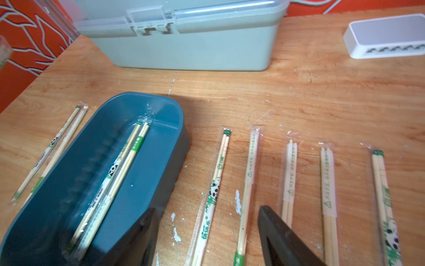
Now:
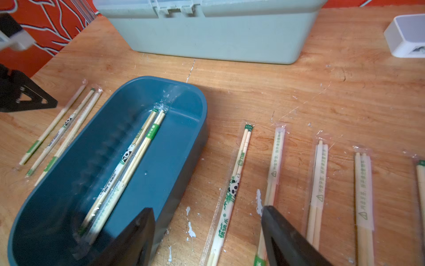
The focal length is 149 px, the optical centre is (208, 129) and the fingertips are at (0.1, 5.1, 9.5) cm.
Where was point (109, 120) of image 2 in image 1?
[93, 136]
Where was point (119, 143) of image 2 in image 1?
[105, 158]
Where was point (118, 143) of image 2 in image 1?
[104, 158]
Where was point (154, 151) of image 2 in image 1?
[140, 163]
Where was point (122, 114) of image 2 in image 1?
[106, 130]
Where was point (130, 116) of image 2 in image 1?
[115, 131]
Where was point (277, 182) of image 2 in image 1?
[252, 182]
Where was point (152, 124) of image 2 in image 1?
[137, 137]
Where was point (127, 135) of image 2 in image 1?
[113, 150]
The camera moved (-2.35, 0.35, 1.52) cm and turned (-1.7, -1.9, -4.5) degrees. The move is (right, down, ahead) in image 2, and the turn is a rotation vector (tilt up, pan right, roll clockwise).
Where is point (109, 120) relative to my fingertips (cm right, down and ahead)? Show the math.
Match in image 1: (93, 136)
Lens distortion: small
Corrected for the turn = (93, 136) rotated by (1.7, 1.9, 4.5) degrees = (101, 123)
Parallax in x = 101 − 109 = -8 px, too small to triangulate
Depth ≈ 23.8 cm
Right of the camera = (x − centre x) × depth ÷ focal length = (109 − 208) × 23.8 ÷ 149 = -15.8 cm
Down from the camera = (y − centre y) × depth ÷ focal length = (120 − 129) × 23.8 ÷ 149 = -1.4 cm
From the fingertips = (right, down, depth) − fingertips = (-15.8, -1.4, 23.8) − (0.1, 5.1, 9.5) = (-15.9, -6.5, 14.3) cm
Between the fingers? no
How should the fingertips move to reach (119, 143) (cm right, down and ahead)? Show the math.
Match in image 1: (105, 158)
Lens distortion: small
Corrected for the turn = (105, 158) rotated by (1.7, 1.9, 4.5) degrees = (111, 145)
Parallax in x = 111 − 119 = -8 px, too small to triangulate
Depth ≈ 25.8 cm
Right of the camera ≈ -15.3 cm
Down from the camera ≈ 2.2 cm
From the fingertips = (right, down, depth) − fingertips = (-15.3, 2.2, 25.8) − (0.1, 5.1, 9.5) = (-15.4, -2.9, 16.3) cm
Between the fingers? no
